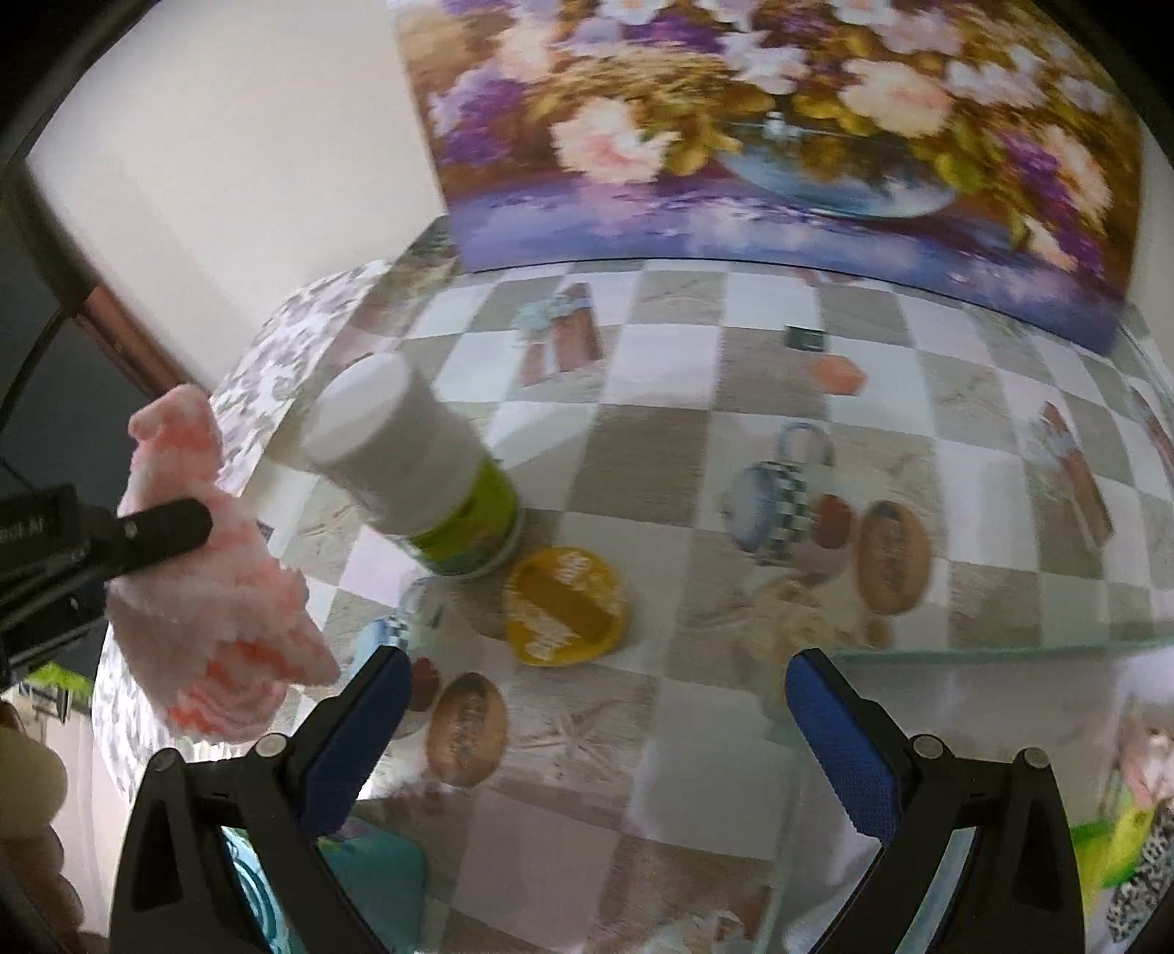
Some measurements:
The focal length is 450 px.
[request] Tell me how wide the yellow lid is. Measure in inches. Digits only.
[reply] 2.0
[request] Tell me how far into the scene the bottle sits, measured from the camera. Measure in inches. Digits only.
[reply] 5.7
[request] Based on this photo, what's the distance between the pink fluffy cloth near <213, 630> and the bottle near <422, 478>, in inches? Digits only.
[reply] 3.7
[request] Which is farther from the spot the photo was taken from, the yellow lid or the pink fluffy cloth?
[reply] yellow lid
